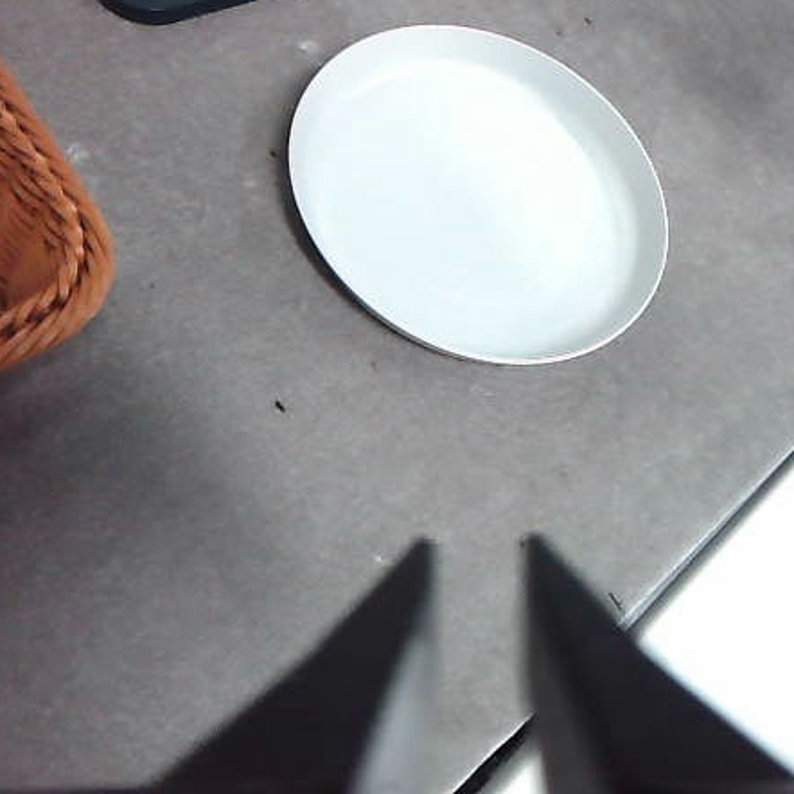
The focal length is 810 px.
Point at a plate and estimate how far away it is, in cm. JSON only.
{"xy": [476, 193], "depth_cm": 39.8}
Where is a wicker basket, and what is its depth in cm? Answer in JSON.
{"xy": [2, 245], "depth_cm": 28.6}
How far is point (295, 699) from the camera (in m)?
0.08
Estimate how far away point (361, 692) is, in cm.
8.0
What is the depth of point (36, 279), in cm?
27.0
